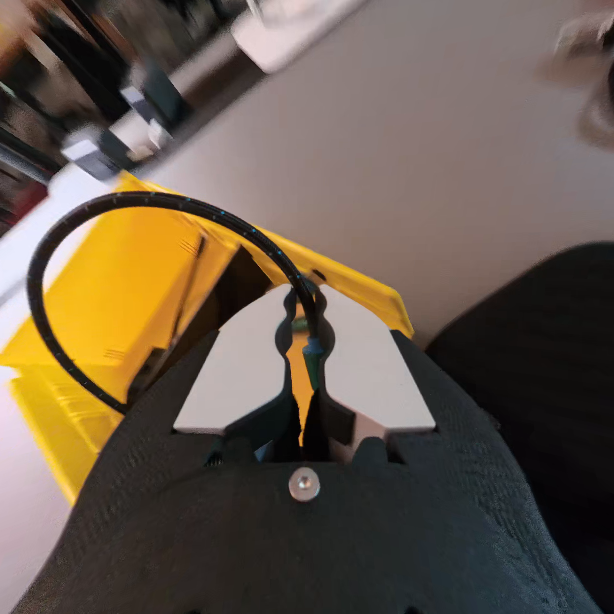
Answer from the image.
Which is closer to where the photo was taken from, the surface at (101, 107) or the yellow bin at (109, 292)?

the yellow bin at (109, 292)

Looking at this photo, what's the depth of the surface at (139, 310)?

31.3 centimeters

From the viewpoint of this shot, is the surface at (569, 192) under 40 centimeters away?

yes

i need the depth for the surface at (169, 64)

202.2 centimeters

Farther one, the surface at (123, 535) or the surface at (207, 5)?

the surface at (207, 5)

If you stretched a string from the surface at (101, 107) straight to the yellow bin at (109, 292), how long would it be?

208.4 centimeters

